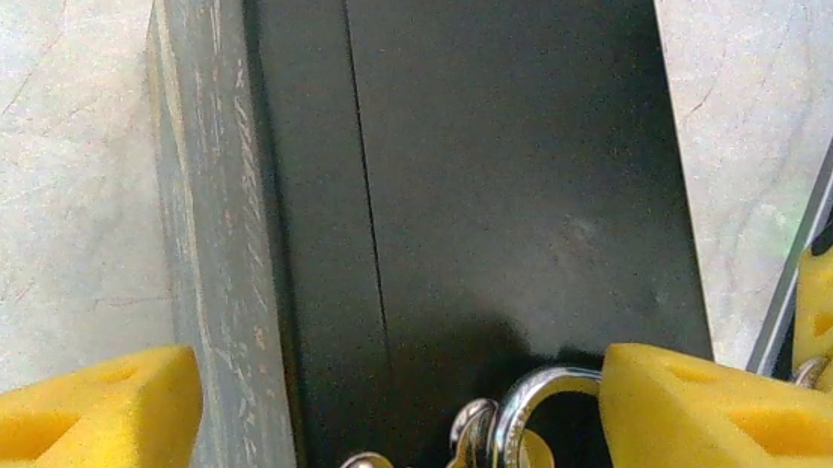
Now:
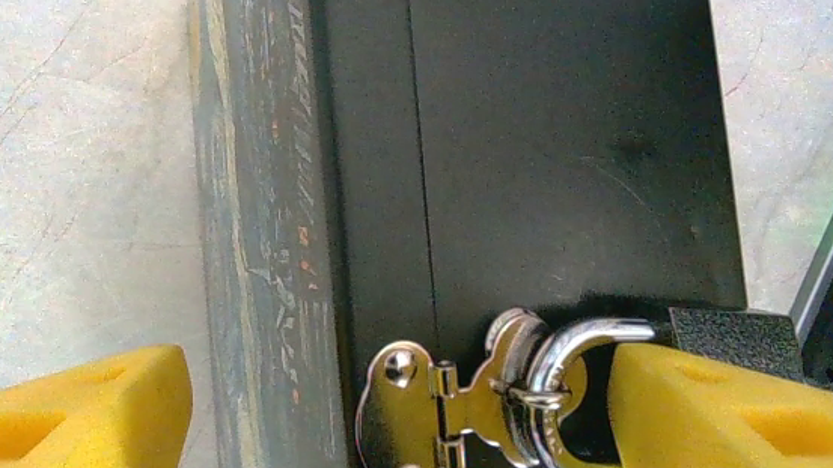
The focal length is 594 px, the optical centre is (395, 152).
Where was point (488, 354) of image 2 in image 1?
[453, 454]
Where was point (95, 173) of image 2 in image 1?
[56, 230]
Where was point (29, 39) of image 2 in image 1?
out of view
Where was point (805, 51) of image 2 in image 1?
[766, 63]
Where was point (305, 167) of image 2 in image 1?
[253, 270]
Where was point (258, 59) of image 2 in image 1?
[207, 140]
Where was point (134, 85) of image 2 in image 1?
[93, 136]
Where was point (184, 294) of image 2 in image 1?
hidden
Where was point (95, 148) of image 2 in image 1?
[55, 204]
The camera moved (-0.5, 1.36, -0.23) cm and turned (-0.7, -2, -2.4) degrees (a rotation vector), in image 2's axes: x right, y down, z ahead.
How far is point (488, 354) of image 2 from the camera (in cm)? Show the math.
Same point in image 1: (453, 454)
Lens distortion: small
Without the rotation = (453, 454) rotated by (0.7, 2, 2.4) degrees = (461, 449)
Disparity in y = 449 - 354 = 95 px
Pixels from centre = 449 - 152 = 297 px
Depth = (focal length * move down - pixels from centre * move ahead) / disparity = (594 * 1.36 - 297 * (-0.23)) / 95 = (807.84 - (-68.31)) / 95 = 876.15 / 95 = 9.2 cm
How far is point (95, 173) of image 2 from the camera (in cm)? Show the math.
Same point in image 1: (56, 230)
Lens distortion: small
Without the rotation = (56, 230) rotated by (0.7, 2, 2.4) degrees = (81, 208)
Disparity in y = 208 - 173 = 35 px
Pixels from centre = 208 - 152 = 56 px
Depth = (focal length * move down - pixels from centre * move ahead) / disparity = (594 * 1.36 - 56 * (-0.23)) / 35 = (807.84 - (-12.88)) / 35 = 820.72 / 35 = 23.4 cm
